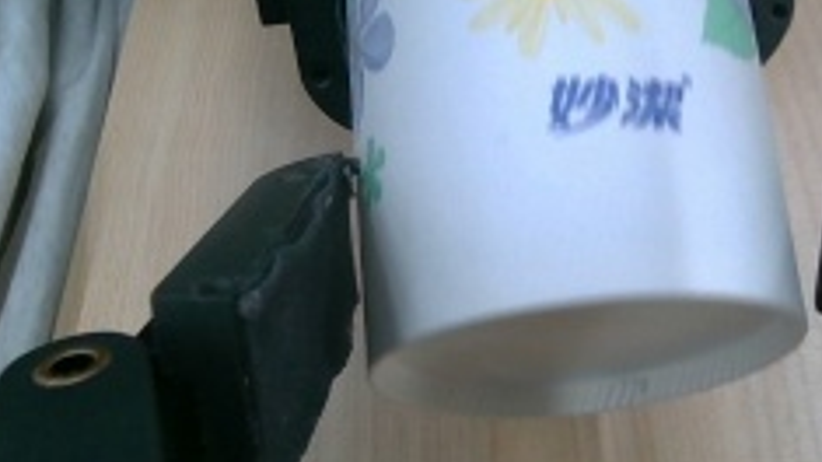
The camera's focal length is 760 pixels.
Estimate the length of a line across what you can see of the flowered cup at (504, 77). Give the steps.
True span: about 4.5 cm
Edges: (356, 88), (757, 59)
Span in pixels = sqrt((757 - 356)^2 + (88 - 59)^2) = 402 px
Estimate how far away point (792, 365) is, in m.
0.175
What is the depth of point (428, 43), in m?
0.079
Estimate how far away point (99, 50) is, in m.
0.277
